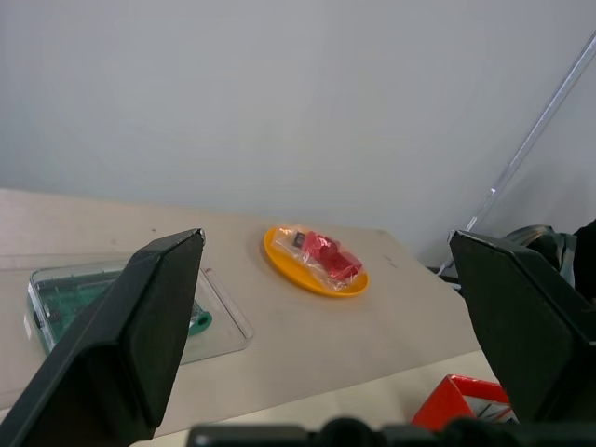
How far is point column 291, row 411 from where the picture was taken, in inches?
About 13.9 inches.

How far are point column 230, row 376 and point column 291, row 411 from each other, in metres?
About 0.068 metres.

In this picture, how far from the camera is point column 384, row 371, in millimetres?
About 460 millimetres.

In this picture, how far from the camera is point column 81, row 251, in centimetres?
About 42.4 centimetres.

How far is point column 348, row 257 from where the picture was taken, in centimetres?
About 62.1 centimetres.

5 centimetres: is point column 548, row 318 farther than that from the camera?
Yep.

